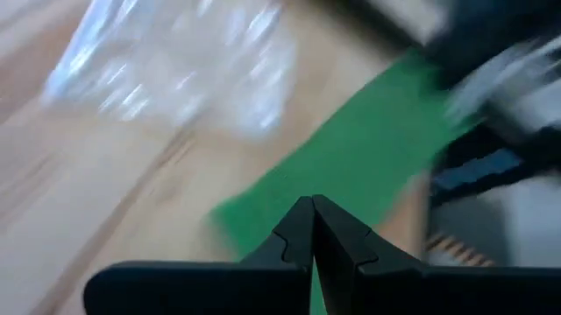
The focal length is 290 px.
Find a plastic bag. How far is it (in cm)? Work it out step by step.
Location: (168, 59)
Edge pixels: (69, 45), (292, 71)
Apparent size = √((292 − 69)² + (71 − 45)²) = 225 px
True size ≈ 18.2 cm
Distance = focal length × true size / apparent size = 290 × 18.2 / 225 = 23.5 cm
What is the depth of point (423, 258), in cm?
26.5
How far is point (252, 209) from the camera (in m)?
0.209
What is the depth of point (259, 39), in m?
0.285
